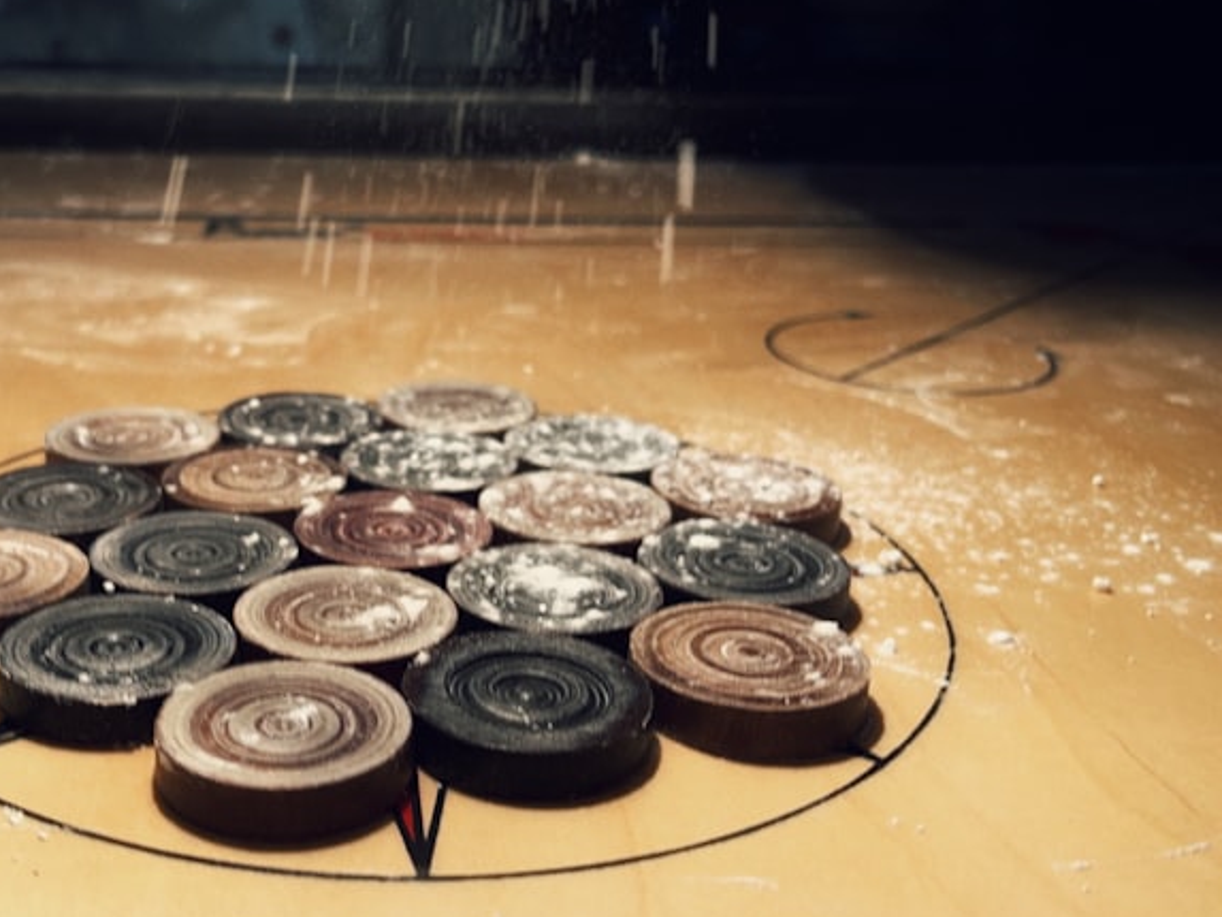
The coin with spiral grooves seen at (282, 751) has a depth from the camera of 26.7 centimetres.
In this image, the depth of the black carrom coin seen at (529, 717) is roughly 27.7 centimetres.
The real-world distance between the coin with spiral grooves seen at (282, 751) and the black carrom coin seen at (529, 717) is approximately 3.3 centimetres.
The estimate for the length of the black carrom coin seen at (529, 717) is 3.1 centimetres.
